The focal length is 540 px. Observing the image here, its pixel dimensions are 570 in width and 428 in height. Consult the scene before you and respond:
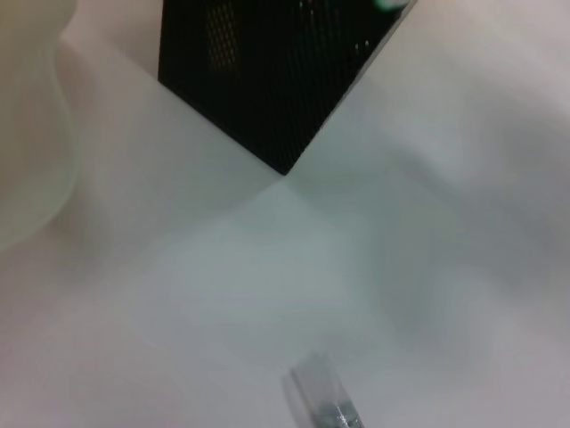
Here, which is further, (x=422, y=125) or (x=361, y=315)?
(x=422, y=125)

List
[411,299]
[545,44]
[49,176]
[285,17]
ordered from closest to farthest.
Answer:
[285,17], [49,176], [411,299], [545,44]

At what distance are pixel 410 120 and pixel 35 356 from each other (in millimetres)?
195

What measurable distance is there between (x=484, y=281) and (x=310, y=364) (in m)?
0.092

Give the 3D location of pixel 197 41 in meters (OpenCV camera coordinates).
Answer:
(-0.030, -0.063, 0.198)

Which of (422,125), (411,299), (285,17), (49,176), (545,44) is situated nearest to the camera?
(285,17)

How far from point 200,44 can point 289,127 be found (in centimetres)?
4.4

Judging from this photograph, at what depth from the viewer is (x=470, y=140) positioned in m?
0.274

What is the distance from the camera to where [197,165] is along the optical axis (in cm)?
23.4

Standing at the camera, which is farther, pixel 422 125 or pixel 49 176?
pixel 422 125

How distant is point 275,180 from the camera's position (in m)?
0.241

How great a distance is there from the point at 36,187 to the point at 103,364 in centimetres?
7.1

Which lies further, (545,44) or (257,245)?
(545,44)

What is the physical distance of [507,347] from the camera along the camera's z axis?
0.243 m

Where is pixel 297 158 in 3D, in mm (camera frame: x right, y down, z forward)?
(8, -24, 224)

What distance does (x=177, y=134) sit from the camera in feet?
0.775

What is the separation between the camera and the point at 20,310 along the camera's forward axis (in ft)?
0.655

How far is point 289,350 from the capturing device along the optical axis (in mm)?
219

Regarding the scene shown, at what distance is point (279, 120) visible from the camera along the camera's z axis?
0.677 ft

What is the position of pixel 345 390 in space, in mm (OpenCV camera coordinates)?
(26, 70, 219)

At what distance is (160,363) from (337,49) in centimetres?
13.0

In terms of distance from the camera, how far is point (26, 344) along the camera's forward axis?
0.645 ft
